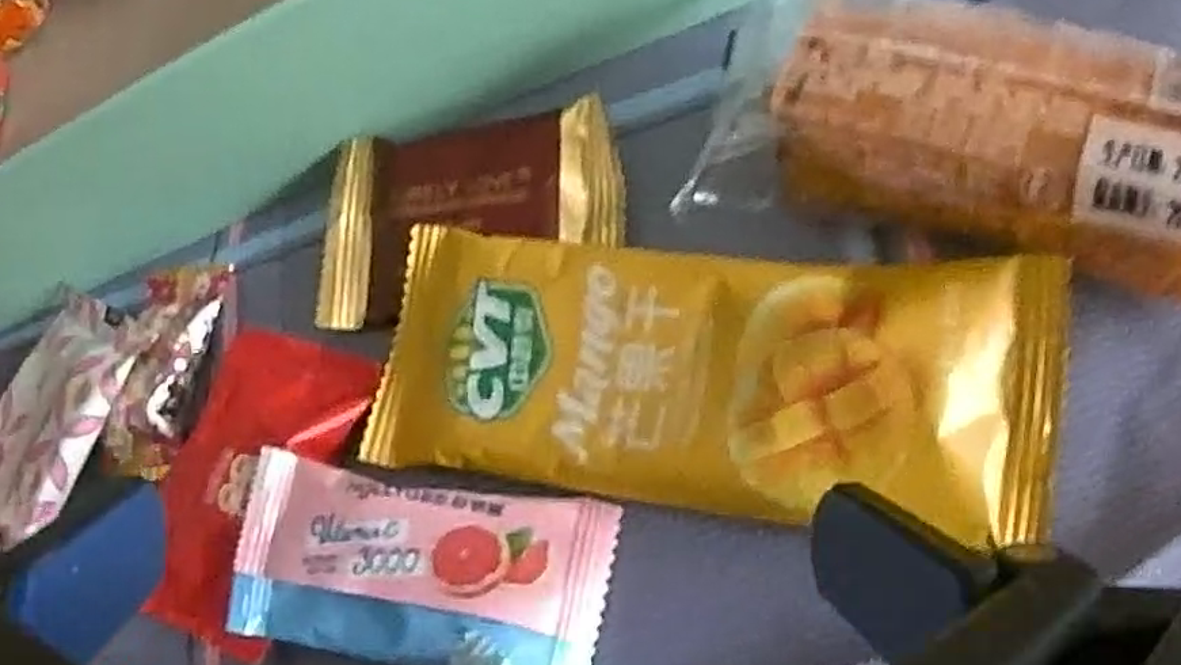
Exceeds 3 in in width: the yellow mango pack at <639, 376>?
no
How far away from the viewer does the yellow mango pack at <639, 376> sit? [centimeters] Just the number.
18.1
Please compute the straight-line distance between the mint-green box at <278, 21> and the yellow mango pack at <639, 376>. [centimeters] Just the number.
10.8
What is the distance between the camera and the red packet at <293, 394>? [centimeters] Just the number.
22.2
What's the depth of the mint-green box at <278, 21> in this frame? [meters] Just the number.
0.214
